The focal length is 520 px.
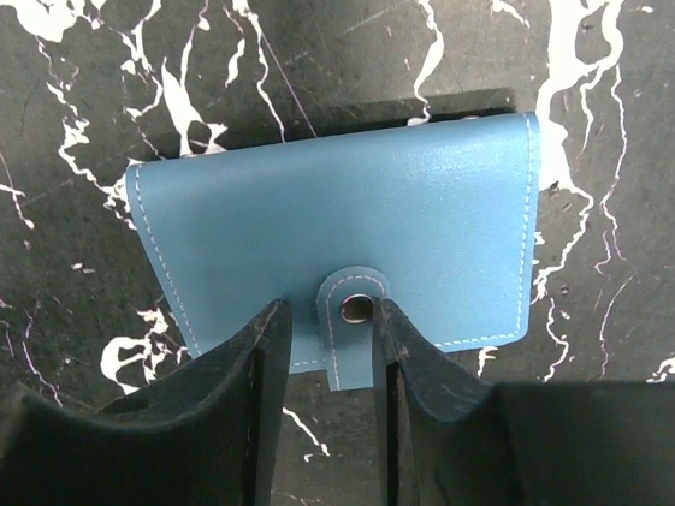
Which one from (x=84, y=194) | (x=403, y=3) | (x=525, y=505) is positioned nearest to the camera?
(x=525, y=505)

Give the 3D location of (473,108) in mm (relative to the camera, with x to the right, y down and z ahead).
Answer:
(37, -39, 139)

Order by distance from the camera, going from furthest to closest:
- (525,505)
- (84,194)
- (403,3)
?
(84,194) > (403,3) > (525,505)

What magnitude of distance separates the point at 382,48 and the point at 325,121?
0.94 inches

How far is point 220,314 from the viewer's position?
15.1 cm

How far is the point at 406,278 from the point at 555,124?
0.195 feet

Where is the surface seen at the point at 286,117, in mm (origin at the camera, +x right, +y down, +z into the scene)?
(-13, -36, 140)

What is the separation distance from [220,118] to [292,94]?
20mm

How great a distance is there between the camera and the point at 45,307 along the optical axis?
0.553 feet

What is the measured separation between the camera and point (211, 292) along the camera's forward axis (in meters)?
0.15

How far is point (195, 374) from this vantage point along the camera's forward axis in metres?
0.09

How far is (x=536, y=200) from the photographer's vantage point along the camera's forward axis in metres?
0.14

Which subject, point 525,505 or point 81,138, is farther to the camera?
point 81,138

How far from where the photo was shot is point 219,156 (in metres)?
0.13

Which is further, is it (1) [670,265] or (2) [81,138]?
(1) [670,265]

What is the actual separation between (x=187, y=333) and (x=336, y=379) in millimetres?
47

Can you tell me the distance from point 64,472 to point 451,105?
0.406ft

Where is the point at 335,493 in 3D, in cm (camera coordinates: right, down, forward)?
(-0.1, 9.9, 21.5)

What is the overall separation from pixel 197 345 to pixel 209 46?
0.08m

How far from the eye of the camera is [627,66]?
0.13 metres

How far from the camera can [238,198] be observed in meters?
0.13

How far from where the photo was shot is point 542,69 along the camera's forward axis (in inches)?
5.29
